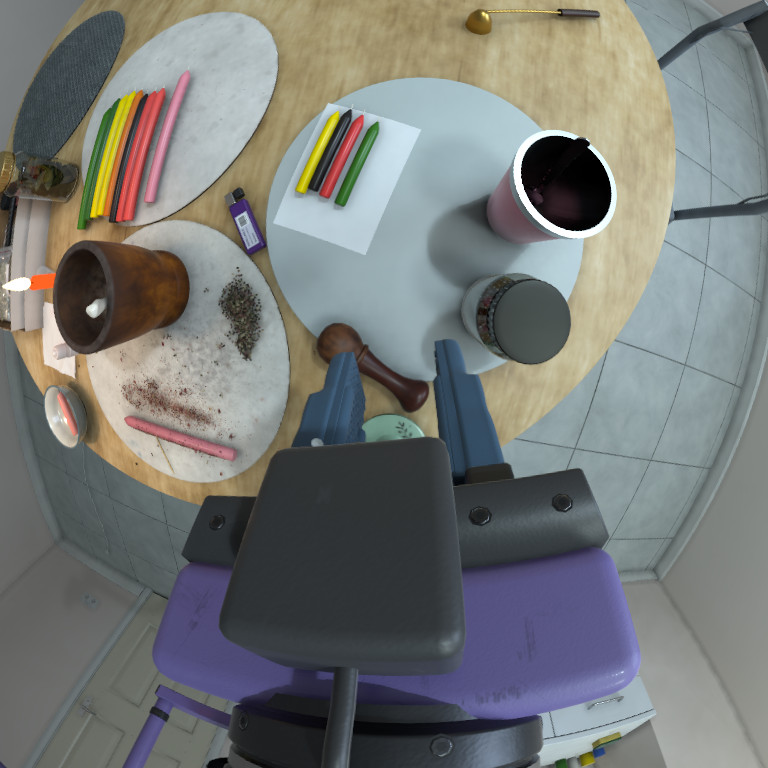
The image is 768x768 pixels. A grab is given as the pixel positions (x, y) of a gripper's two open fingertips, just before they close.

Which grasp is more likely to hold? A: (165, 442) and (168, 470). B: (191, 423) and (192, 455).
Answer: B

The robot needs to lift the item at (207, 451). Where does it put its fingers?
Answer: [[180, 420], [184, 451]]

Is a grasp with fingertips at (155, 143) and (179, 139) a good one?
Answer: Yes

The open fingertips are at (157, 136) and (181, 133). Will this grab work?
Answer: Yes

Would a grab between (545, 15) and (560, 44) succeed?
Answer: No

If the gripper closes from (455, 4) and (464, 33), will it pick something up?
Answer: No

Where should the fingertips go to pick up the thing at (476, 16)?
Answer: [[465, 13], [499, 29]]

